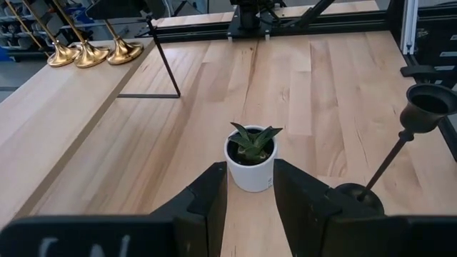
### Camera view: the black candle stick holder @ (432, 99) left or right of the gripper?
right

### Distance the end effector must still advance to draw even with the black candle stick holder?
0.070 m

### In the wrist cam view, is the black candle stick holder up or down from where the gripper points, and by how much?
up: 0.020 m

